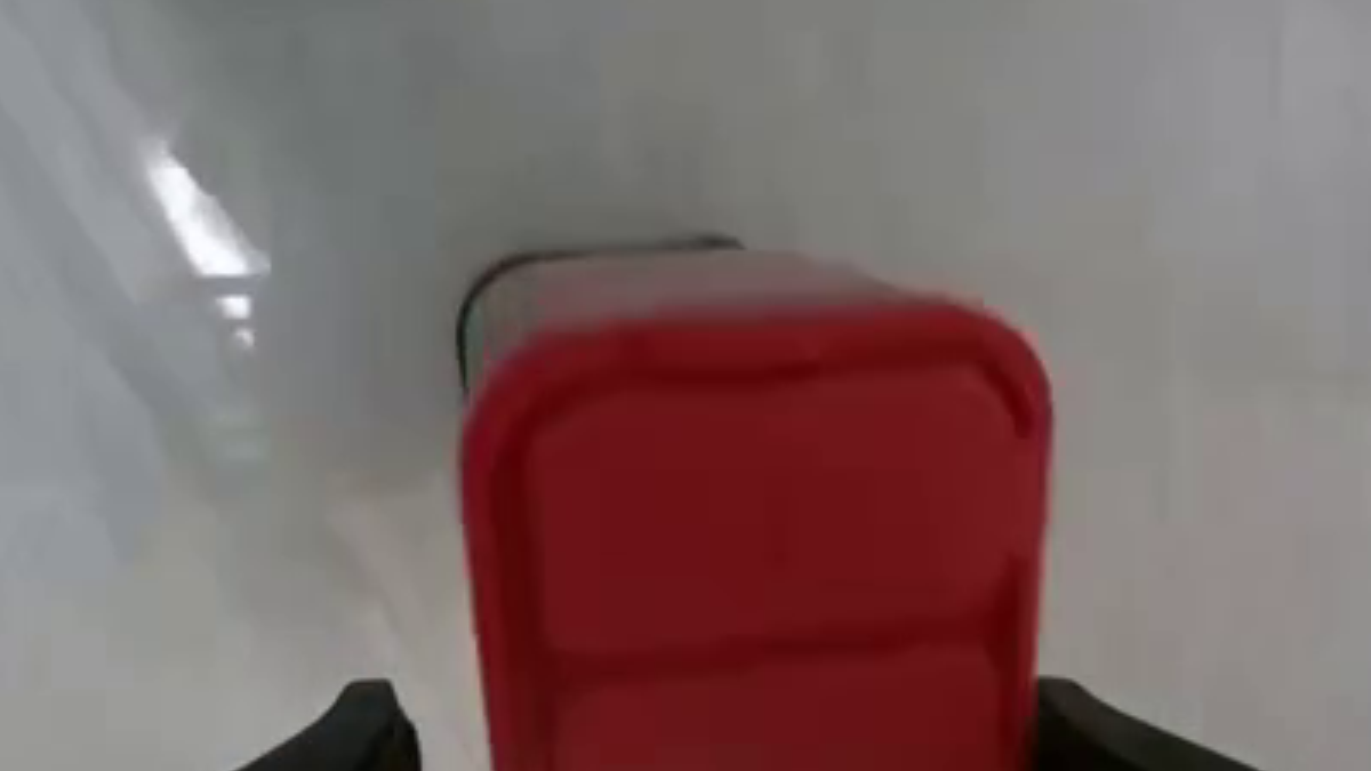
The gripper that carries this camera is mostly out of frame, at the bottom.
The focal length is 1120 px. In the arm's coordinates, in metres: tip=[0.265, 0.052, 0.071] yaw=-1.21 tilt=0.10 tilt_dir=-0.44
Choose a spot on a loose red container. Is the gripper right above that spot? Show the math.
Loose red container: at (755, 663)
Spot straight below the gripper: (714, 745)
Offset right in the image: about 0.000 m
Offset up in the image: about 0.017 m
Image right, in the arm's axes = (cos(yaw), sin(yaw)) = (cos(-1.21), sin(-1.21)) = (0.353, -0.936)
Image up, in the arm's axes = (-sin(yaw), cos(yaw)) = (0.936, 0.353)
Move = offset right * image right + offset up * image up = 0.000 * (0.353, -0.936) + 0.017 * (0.936, 0.353) = (0.016, 0.006) m
Goal = tip + move = (0.265, 0.052) + (0.016, 0.006) = (0.281, 0.058) m
Distance to move = sqrt(0.016^2 + 0.006^2) = 0.017 m
Lined up (within 0.02 m)? 0.017 < 0.02, so yes
